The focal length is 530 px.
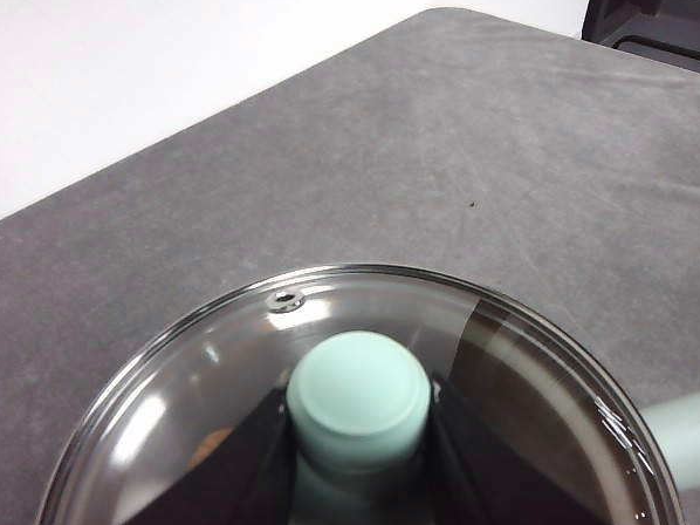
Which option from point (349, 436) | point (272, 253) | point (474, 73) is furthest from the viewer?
point (474, 73)

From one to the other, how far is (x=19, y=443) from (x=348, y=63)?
0.517 meters

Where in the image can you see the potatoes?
(214, 444)

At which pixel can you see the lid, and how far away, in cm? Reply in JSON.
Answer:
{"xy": [539, 372], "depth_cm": 17.4}

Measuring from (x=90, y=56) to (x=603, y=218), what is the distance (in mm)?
442

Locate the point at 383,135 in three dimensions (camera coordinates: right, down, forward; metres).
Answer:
(0.033, -0.126, 0.529)

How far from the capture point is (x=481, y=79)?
608mm

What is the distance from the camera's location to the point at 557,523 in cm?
6.8

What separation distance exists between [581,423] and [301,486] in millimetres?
96

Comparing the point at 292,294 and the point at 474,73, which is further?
the point at 474,73

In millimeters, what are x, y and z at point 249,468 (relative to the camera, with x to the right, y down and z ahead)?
(-15, 32, 83)

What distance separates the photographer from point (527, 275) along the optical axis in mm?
389

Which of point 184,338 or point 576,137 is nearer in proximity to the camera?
point 184,338

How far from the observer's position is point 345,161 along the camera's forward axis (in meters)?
0.498

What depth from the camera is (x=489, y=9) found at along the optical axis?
0.890 meters

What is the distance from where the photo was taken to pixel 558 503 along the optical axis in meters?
0.072

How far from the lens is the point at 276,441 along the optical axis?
0.301ft

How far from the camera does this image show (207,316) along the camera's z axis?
0.179 meters

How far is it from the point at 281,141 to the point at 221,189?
8.9 cm
